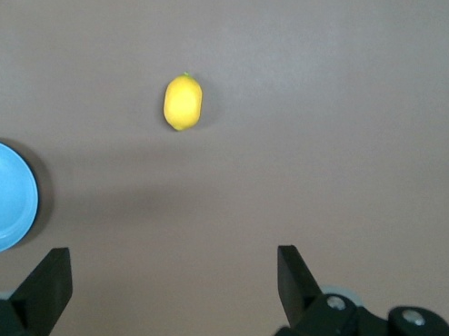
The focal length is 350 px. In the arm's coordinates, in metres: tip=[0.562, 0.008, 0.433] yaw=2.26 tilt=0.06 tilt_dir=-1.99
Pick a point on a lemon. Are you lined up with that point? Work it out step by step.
Lemon: at (183, 99)
Where the gripper would land: (197, 143)
Gap right in the picture ~ -0.019 m
Gap up in the picture ~ 0.074 m
Picture right, in the arm's axes = (cos(yaw), sin(yaw)) = (cos(2.26), sin(2.26)) = (-0.636, 0.772)
Picture up, in the arm's axes = (-sin(yaw), cos(yaw)) = (-0.772, -0.636)
Move = gap right * picture right + gap up * picture up = -0.019 * (-0.636, 0.772) + 0.074 * (-0.772, -0.636) = (-0.045, -0.062) m
Goal = tip + move = (0.562, 0.008) + (-0.045, -0.062) = (0.517, -0.054) m
Length of the move = sqrt((-0.045)**2 + (-0.062)**2) = 0.077 m
Lined up (within 0.02 m)? 0.077 >= 0.02, so no
